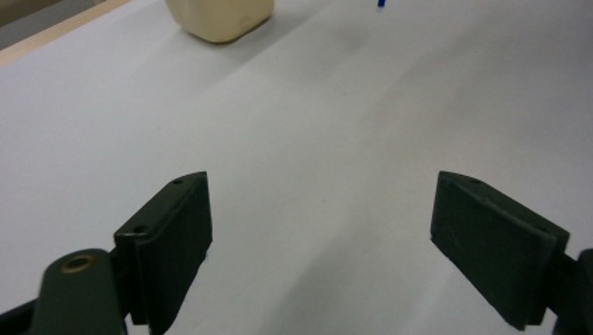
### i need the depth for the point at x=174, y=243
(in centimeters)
Approximately 7.3 centimeters.

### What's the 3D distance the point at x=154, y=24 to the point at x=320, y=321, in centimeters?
Straight line: 33.9 centimeters.

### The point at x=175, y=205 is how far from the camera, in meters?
About 0.077 meters.

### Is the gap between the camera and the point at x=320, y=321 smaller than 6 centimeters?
no

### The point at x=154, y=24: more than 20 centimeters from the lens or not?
yes

